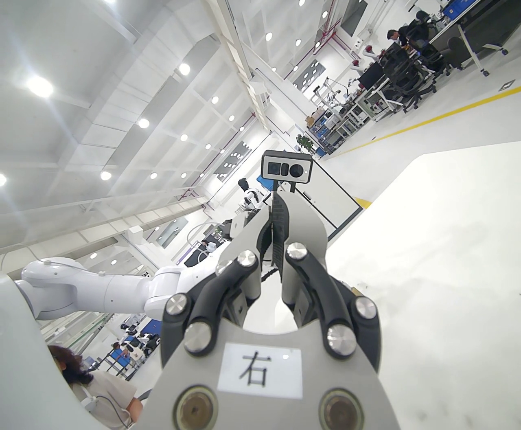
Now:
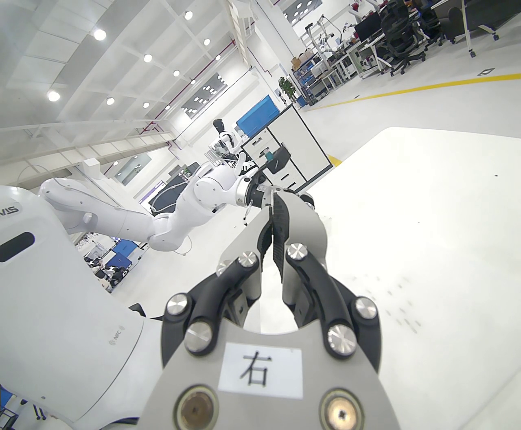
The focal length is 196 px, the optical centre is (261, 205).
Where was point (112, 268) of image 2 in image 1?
[147, 335]
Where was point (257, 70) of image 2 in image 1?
[276, 133]
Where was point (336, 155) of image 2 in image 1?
[364, 197]
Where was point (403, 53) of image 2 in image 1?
[412, 90]
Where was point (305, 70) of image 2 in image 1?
[319, 125]
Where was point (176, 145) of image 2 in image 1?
[209, 206]
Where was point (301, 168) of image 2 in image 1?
[329, 216]
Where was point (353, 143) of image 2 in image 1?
[383, 182]
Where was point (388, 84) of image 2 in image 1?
[403, 120]
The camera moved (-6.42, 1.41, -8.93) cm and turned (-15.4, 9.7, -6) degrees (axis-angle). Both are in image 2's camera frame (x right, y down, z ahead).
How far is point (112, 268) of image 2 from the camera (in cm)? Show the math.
Match in image 1: (147, 335)
Lens distortion: too large to triangulate
Depth by eye ≈ 451.7 cm
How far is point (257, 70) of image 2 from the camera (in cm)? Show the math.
Match in image 1: (276, 133)
Lens distortion: small
Corrected for the turn = (276, 133) rotated by (15.4, -9.7, 6) degrees = (254, 66)
Disparity in y = 66 − 70 = -4 px, too small to triangulate
Depth by eye ≈ 581.7 cm
